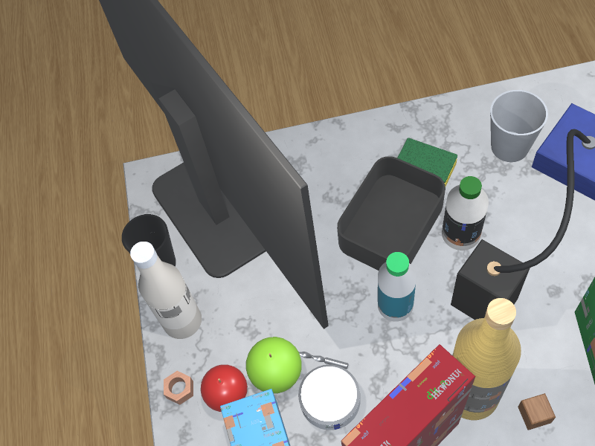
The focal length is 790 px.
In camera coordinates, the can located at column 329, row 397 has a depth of 107 cm.
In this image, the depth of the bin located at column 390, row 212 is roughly 124 cm.
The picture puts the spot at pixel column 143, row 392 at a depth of 212 cm.
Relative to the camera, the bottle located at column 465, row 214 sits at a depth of 111 cm.
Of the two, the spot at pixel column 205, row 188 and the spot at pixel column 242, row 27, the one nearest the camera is the spot at pixel column 205, row 188.
